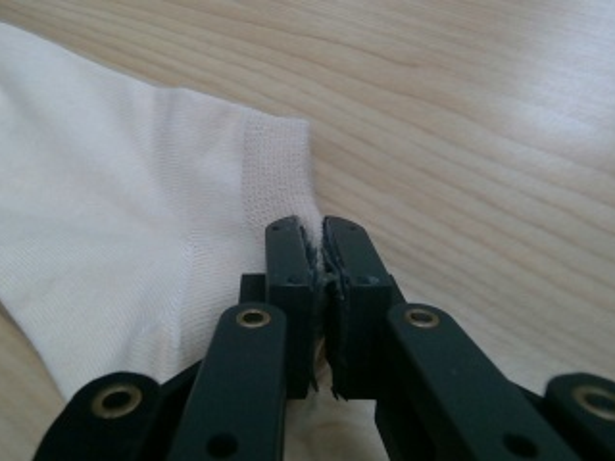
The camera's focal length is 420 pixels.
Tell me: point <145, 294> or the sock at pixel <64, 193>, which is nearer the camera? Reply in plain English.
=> Point <145, 294> is in front.
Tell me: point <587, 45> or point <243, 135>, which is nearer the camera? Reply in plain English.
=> Point <243, 135> is in front.
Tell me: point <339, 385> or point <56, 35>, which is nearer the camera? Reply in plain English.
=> Point <339, 385> is in front.
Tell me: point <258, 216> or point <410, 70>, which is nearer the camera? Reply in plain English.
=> Point <258, 216> is in front.
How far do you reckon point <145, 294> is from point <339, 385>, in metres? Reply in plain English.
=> Estimated: 0.049 m.
